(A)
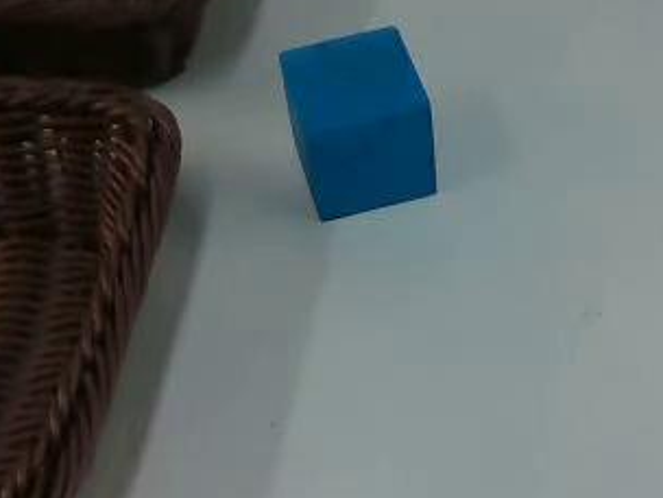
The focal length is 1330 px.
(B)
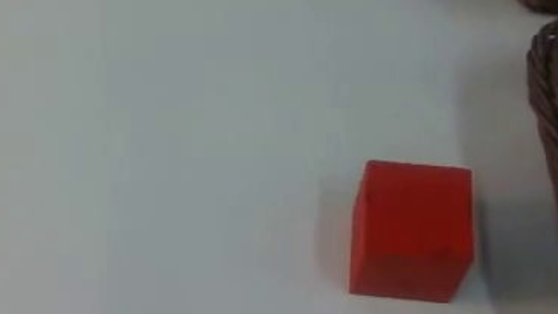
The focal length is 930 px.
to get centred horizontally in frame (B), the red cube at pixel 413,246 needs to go left.
